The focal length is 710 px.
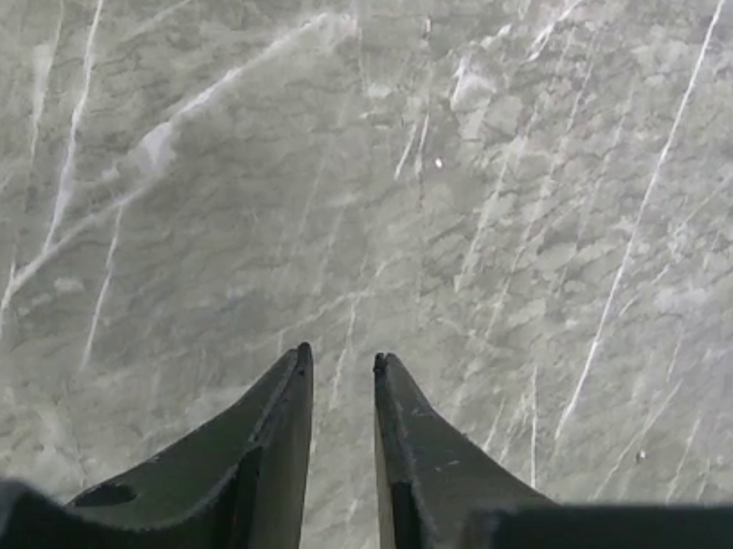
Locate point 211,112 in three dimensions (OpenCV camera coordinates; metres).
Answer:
(-0.055, -0.057, 0.251)

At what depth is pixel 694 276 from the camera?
419 millimetres

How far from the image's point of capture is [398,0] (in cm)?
28.0

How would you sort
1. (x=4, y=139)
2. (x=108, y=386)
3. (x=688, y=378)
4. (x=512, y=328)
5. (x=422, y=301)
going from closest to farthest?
(x=4, y=139) → (x=108, y=386) → (x=422, y=301) → (x=512, y=328) → (x=688, y=378)

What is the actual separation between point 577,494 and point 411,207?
214 millimetres

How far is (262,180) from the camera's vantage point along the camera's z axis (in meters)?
0.27

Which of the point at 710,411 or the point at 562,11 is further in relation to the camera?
the point at 710,411

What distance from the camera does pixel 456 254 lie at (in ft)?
1.06

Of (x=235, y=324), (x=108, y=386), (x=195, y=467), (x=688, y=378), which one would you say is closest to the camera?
(x=195, y=467)

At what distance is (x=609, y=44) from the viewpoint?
1.129ft

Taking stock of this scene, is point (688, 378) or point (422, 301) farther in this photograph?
point (688, 378)

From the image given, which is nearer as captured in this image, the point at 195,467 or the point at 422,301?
the point at 195,467

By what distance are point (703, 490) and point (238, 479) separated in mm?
482

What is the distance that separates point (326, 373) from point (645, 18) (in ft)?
0.78

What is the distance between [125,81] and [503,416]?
0.24m

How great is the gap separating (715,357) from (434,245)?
0.25m

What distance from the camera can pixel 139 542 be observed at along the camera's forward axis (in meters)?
0.04

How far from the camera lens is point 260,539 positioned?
81 millimetres

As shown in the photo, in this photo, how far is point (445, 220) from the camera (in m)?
0.32

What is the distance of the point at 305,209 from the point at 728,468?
38.4 cm

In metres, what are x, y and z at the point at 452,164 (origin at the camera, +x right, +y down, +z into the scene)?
(0.038, -0.048, 0.310)

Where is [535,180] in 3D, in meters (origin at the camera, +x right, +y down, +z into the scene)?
(0.081, -0.045, 0.338)

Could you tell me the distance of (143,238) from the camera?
248 millimetres
